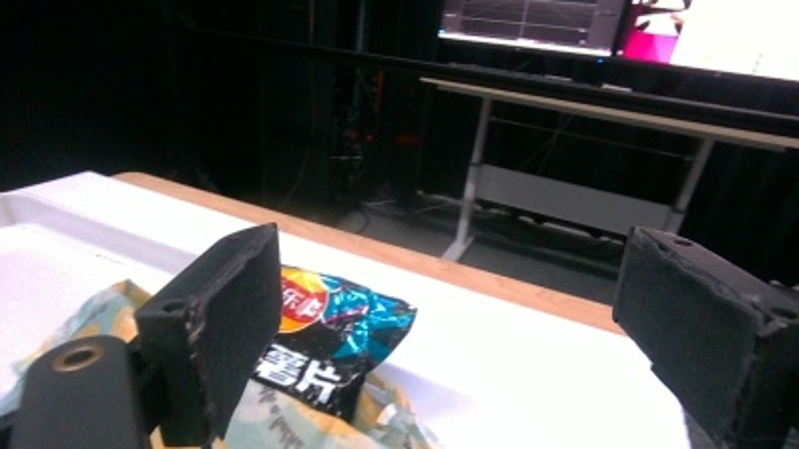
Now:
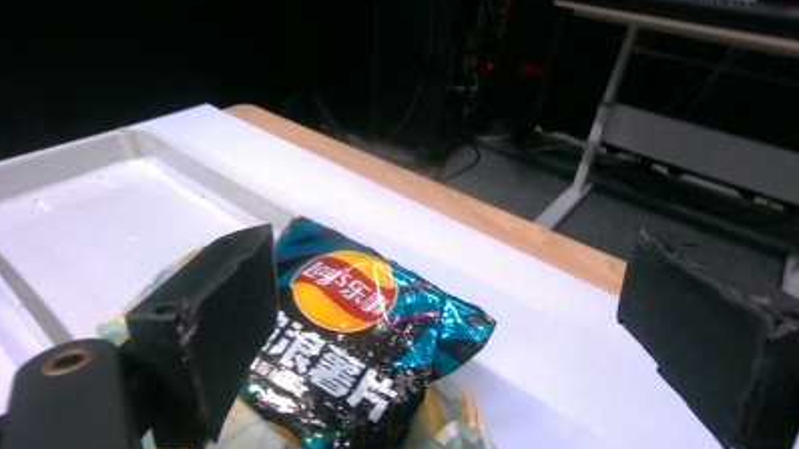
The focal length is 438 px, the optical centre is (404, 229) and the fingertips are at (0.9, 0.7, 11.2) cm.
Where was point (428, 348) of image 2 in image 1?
[362, 338]
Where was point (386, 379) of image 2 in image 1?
[329, 367]
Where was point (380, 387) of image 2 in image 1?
[324, 374]
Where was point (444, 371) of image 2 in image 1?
[377, 359]
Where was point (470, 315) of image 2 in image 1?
[394, 307]
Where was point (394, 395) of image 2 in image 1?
[338, 380]
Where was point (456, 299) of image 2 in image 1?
[381, 296]
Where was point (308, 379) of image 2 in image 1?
[256, 374]
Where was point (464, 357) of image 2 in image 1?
[393, 344]
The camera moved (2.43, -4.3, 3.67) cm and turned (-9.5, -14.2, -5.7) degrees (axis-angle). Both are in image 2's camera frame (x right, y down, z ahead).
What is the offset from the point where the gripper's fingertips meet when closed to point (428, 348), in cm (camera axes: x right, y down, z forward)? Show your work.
Match in image 1: (362, 338)
Lens distortion: small
Corrected for the turn = (362, 338) rotated by (9.5, 14.2, 5.7) degrees = (464, 264)
Parallax in y = 264 - 348 = -84 px
Pixels from centre = 264 - 229 = 35 px
Depth = (focal length * move down - pixels from centre * move ahead) / parallax = (438 * (-4.3) - 35 * 3.67) / (-84) = (-1883.4 - 128.45) / (-84) = -2011.85 / (-84) = 24.0 cm
Right of the camera = (x - centre x) * depth / focal length = (428 - 404) * 24.0 / 438 = 1.3 cm
Down from the camera = (y - centre y) * depth / focal length = (348 - 229) * 24.0 / 438 = 6.5 cm
From the fingertips = (right, down, depth) - fingertips = (1.3, 6.5, 24.0) - (0.9, 0.7, 11.2) = (0.4, 5.8, 12.8) cm
Between the fingers? no
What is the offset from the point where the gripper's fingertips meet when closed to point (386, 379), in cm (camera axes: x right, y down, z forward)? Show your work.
Match in image 1: (329, 367)
Lens distortion: small
Corrected for the turn = (329, 367) rotated by (9.5, 14.2, 5.7) degrees = (430, 287)
Parallax in y = 287 - 379 = -92 px
Pixels from centre = 287 - 229 = 58 px
Depth = (focal length * move down - pixels from centre * move ahead) / parallax = (438 * (-4.3) - 58 * 3.67) / (-92) = (-1883.4 - 212.86) / (-92) = -2096.26 / (-92) = 22.8 cm
Right of the camera = (x - centre x) * depth / focal length = (386 - 404) * 22.8 / 438 = -0.9 cm
Down from the camera = (y - centre y) * depth / focal length = (379 - 229) * 22.8 / 438 = 7.8 cm
From the fingertips = (right, down, depth) - fingertips = (-0.9, 7.8, 22.8) - (0.9, 0.7, 11.2) = (-1.8, 7.1, 11.6) cm
Between the fingers? no
